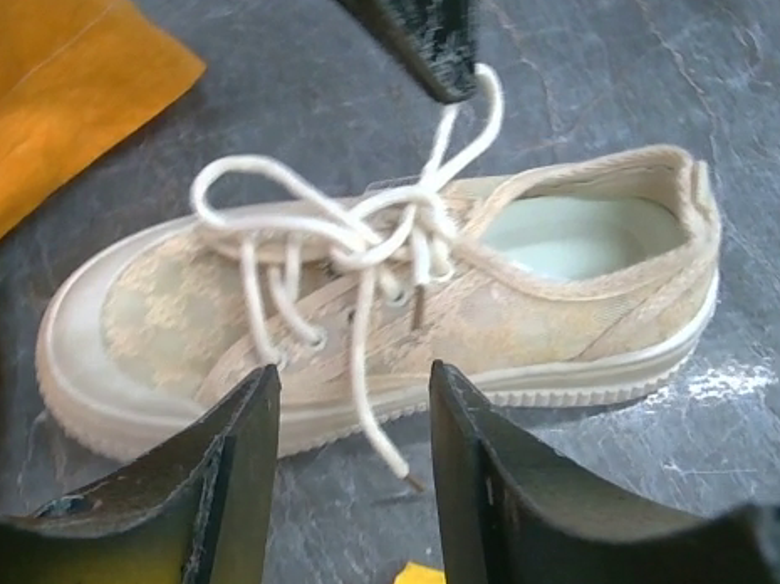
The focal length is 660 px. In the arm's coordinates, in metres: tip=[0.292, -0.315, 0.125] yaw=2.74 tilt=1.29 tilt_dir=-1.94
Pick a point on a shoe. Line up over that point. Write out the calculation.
Shoe: pixel (386, 297)
Going straight down, the gripper lands at: (384, 441)
Offset right in the picture: about 0.003 m
Offset up in the picture: about 0.041 m
Picture right, in the arm's axes = (cos(yaw), sin(yaw)) = (cos(2.74), sin(2.74)) = (-0.920, 0.391)
Picture up, in the arm's axes = (-sin(yaw), cos(yaw)) = (-0.391, -0.920)
Move = offset right * picture right + offset up * picture up = 0.003 * (-0.920, 0.391) + 0.041 * (-0.391, -0.920) = (-0.019, -0.037) m
Goal = tip + move = (0.292, -0.315) + (-0.019, -0.037) = (0.273, -0.352) m
Length of the move = sqrt((-0.019)^2 + (-0.037)^2) = 0.042 m
Lined up before moving (within 0.02 m)? 0.042 >= 0.02, so no
